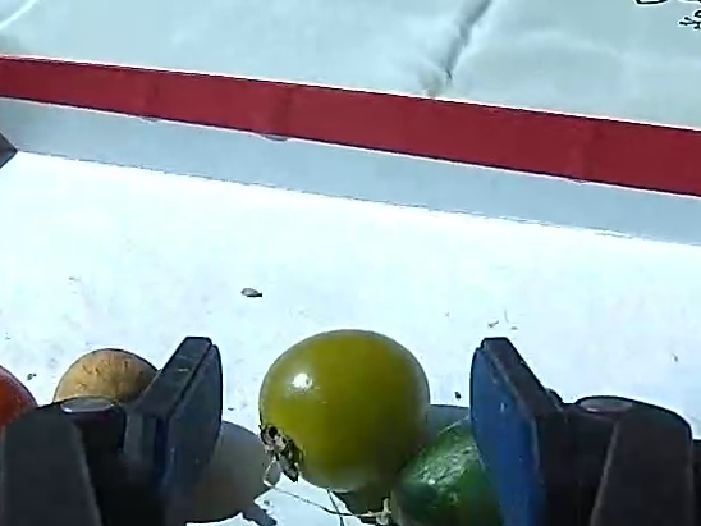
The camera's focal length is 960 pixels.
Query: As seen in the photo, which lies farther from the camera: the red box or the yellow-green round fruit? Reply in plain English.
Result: I'd go with the red box.
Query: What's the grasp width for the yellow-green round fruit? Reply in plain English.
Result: I'd estimate 1.4 inches.
